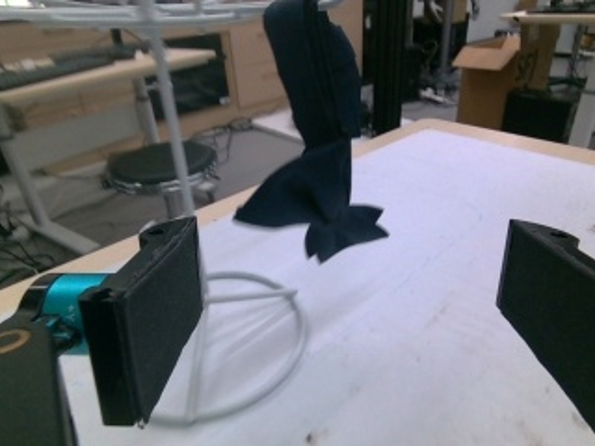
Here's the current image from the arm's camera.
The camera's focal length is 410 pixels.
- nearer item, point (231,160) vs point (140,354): Point (140,354)
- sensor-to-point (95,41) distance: 2.157 meters
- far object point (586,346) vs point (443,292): Point (443,292)
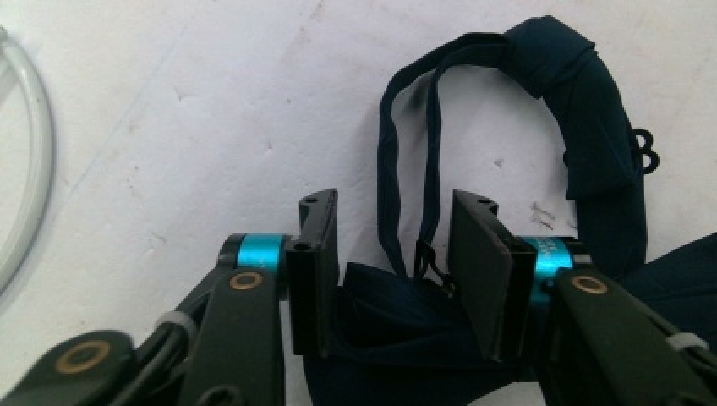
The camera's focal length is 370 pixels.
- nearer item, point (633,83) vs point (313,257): Point (313,257)
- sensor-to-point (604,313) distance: 0.058 meters
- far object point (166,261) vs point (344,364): Point (166,261)
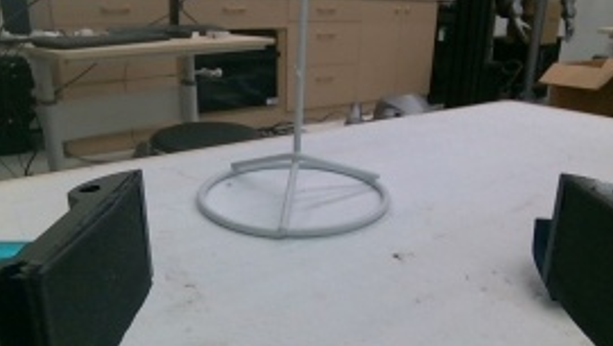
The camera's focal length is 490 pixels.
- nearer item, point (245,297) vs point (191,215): Point (245,297)
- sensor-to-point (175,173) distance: 0.400 meters
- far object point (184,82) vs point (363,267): Point (184,82)
